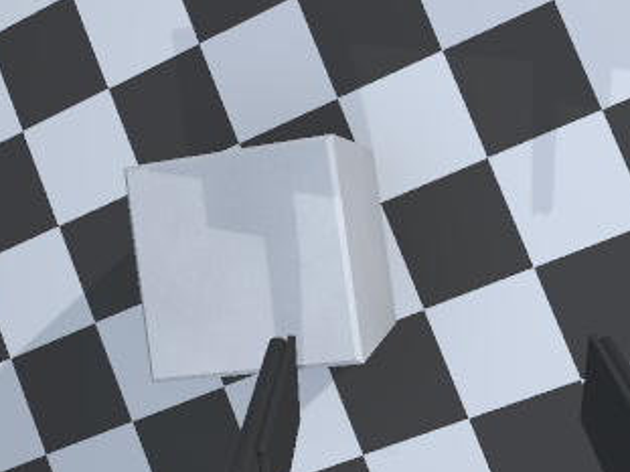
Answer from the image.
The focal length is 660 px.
Query: Between the cube seen at (260, 258) and pixel (221, 47), what's closest to the camera?
Result: Should be the cube seen at (260, 258).
Query: Which is further off, pixel (568, 3) or pixel (207, 134)?
Result: I'd go with pixel (207, 134).
Query: How far is pixel (207, 134) away from the cube seen at (260, 258)?
Result: approx 6.7 cm
Query: camera to pixel (33, 163) distance pls
Result: Close to 21.0 cm.
Query: Next, the distance between pixel (221, 47) and pixel (319, 23).
Result: Looks like 3.0 cm.
